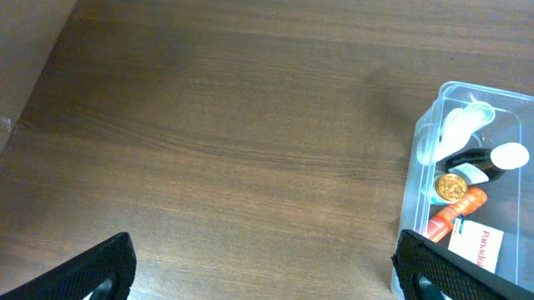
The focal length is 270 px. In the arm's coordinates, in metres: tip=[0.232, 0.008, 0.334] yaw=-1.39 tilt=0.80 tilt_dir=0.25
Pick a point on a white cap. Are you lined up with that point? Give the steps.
White cap: pixel (509, 155)
Spot straight below the gripper: (282, 246)
Gap right in the image ≈ 0.288 m
Gap up in the image ≈ 0.110 m
Image right, in the arm's axes = (cos(yaw), sin(yaw)) = (cos(-1.39), sin(-1.39)) = (0.180, -0.984)
Image up, in the arm's axes = (-sin(yaw), cos(yaw)) = (0.984, 0.180)
Move = gap right × image right + gap up × image up = 0.288 × (0.180, -0.984) + 0.110 × (0.984, 0.180) = (0.160, -0.264) m
Goal = tip + move = (0.232, 0.008) + (0.160, -0.264) = (0.392, -0.256) m
Distance to move = √(0.160² + (-0.264)²) = 0.309 m
Lined up (within 0.02 m)? 0.309 ≥ 0.02, so no
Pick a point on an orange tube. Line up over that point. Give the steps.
Orange tube: pixel (476, 198)
Spot straight below the gripper: (282, 246)
Gap right in the image ≈ 0.284 m
Gap up in the image ≈ 0.067 m
Image right, in the arm's axes = (cos(yaw), sin(yaw)) = (cos(-1.39), sin(-1.39)) = (0.180, -0.984)
Image up, in the arm's axes = (-sin(yaw), cos(yaw)) = (0.984, 0.180)
Move = gap right × image right + gap up × image up = 0.284 × (0.180, -0.984) + 0.067 × (0.984, 0.180) = (0.117, -0.267) m
Goal = tip + move = (0.232, 0.008) + (0.117, -0.267) = (0.349, -0.259) m
Distance to move = √(0.117² + (-0.267)²) = 0.292 m
Lined up before moving (within 0.02 m)? 0.292 ≥ 0.02, so no
